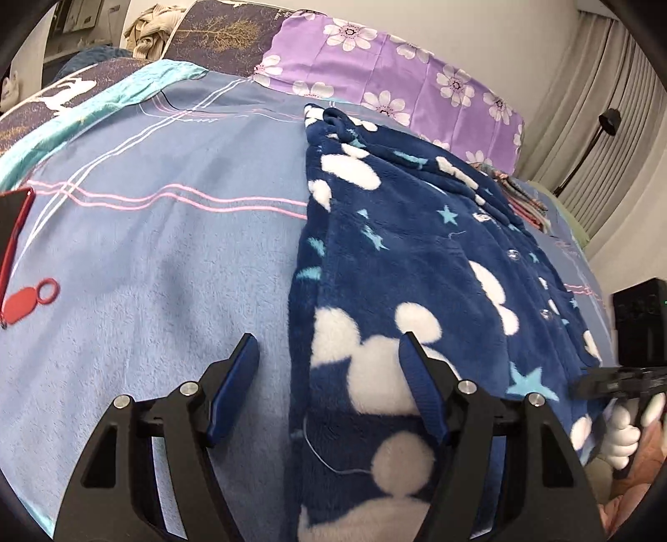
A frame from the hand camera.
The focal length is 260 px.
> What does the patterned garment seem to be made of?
It seems to be made of soft, plush fleece.
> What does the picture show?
A gripper is held over a bed where a navy fleece garment with white and teal shapes lies on a blue cover, with a purple floral pillow behind it.
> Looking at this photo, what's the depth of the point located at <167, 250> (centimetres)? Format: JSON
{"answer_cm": 13.2}
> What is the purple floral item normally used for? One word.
Sleeping
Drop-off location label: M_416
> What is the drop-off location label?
It is M_416.
